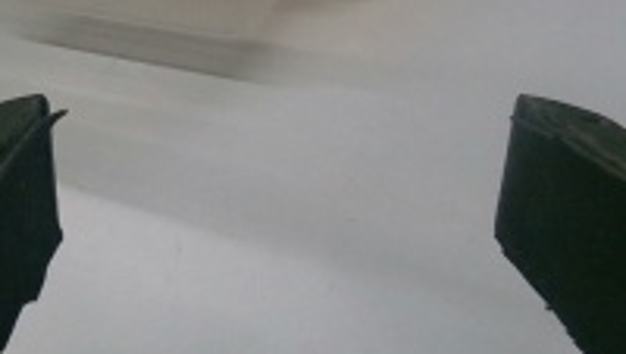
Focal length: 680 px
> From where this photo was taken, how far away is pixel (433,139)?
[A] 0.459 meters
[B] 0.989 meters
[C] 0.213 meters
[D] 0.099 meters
C
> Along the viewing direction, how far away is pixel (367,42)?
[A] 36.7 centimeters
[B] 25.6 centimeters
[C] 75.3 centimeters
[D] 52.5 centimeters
B
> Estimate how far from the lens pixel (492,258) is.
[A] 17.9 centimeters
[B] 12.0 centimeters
A
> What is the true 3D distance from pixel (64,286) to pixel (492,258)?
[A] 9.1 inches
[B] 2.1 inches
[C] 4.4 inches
C
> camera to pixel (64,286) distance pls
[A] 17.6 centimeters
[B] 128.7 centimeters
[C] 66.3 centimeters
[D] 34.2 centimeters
A
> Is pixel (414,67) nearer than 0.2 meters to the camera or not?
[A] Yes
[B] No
B
